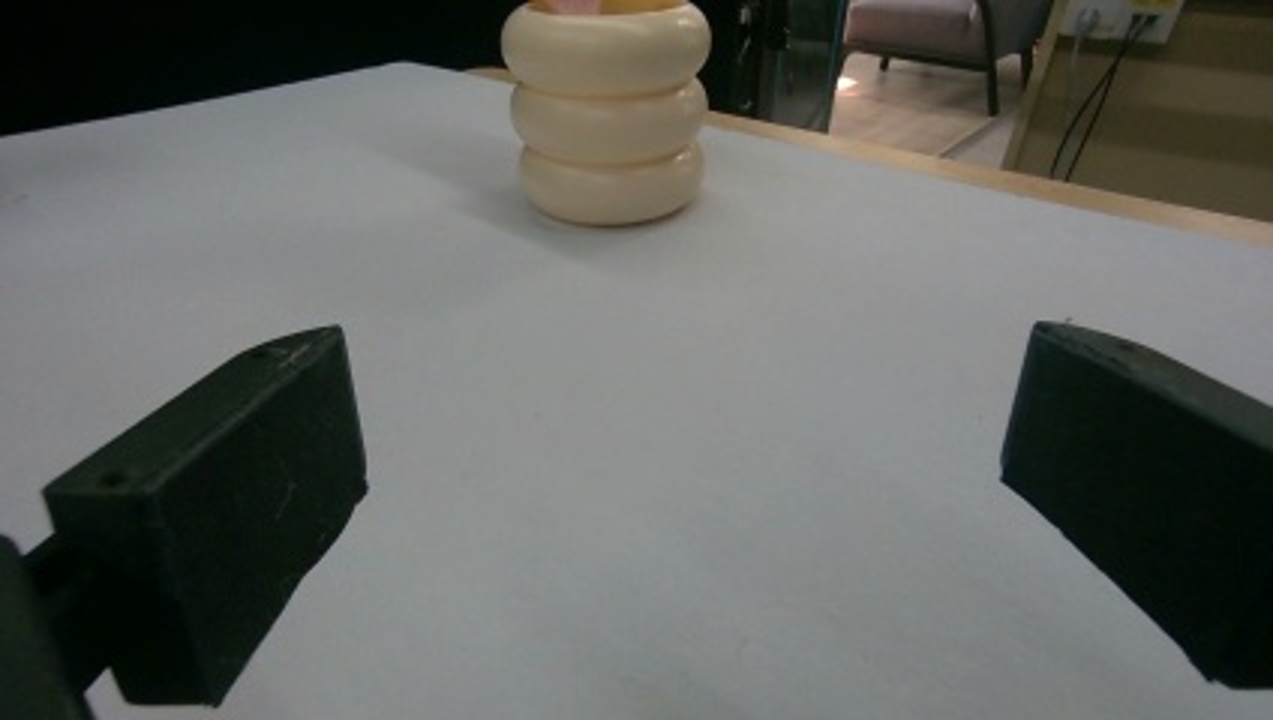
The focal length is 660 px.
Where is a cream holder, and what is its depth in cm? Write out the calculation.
Pixel: (607, 97)
Edge pixels: (513, 116), (705, 113)
Span in the image = √((705 - 513)² + (116 - 113)²) = 192 px
Real span ≈ 9.6 cm
Depth = focal length · real span / span in the image = 660 · 9.6 / 192 = 33.0 cm
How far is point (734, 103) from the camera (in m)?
1.603
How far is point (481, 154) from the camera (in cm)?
44.4
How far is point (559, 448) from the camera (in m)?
0.207
